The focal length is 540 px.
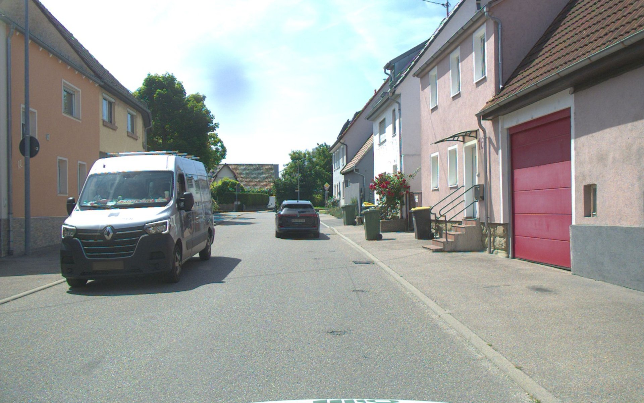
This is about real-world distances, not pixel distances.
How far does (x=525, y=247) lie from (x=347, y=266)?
4.15 m

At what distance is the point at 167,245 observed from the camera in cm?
1011

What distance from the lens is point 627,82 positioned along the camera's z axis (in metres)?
8.70

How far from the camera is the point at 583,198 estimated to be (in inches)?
391

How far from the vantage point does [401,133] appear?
2354cm

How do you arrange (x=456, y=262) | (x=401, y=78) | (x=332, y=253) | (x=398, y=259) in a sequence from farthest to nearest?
1. (x=401, y=78)
2. (x=332, y=253)
3. (x=398, y=259)
4. (x=456, y=262)

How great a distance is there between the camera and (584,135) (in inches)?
389

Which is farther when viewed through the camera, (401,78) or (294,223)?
(401,78)

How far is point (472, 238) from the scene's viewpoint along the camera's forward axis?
1463 centimetres

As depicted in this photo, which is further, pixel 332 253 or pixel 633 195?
pixel 332 253

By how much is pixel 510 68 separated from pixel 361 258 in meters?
5.93

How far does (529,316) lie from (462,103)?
10015 mm

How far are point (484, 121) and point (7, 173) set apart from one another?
1302cm

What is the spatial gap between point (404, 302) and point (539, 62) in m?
6.76

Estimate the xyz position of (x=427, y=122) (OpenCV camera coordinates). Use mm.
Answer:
(3603, -2599, 19538)

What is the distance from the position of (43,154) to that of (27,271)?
6018 millimetres

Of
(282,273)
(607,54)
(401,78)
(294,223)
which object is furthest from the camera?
(401,78)

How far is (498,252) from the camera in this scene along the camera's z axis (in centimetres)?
1374

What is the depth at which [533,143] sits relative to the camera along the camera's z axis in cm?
1200

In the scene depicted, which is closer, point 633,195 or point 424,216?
point 633,195

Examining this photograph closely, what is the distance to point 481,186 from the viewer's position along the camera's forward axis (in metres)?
14.3

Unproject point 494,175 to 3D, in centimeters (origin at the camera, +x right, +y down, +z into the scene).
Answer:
(423, -54, 1367)

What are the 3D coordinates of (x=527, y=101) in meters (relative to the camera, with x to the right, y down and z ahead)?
(4.37, -2.01, 11.81)
